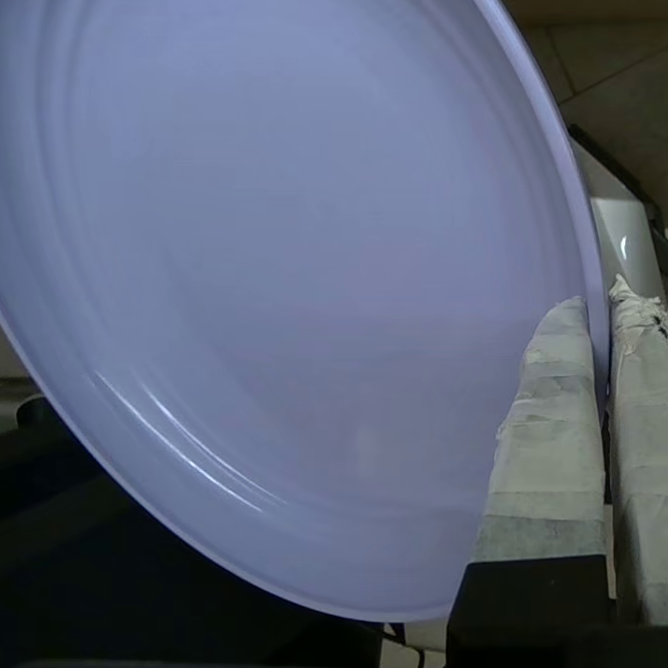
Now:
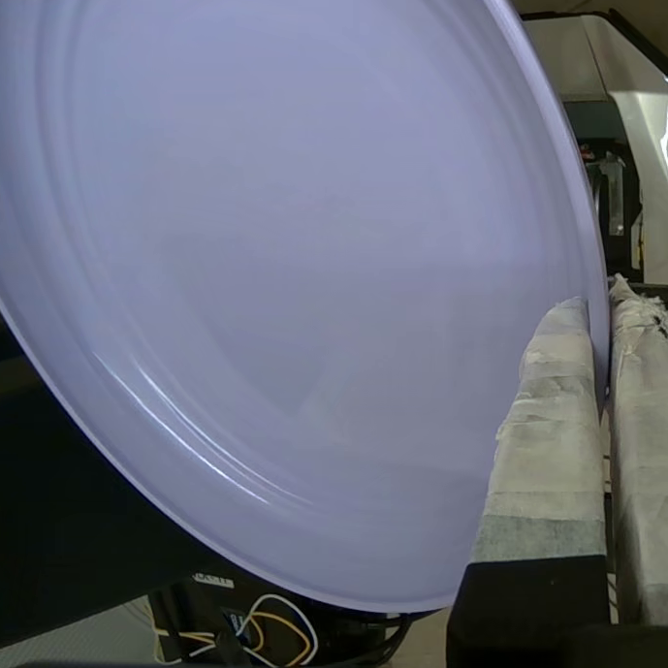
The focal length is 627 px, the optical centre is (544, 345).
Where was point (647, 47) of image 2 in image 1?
[604, 157]
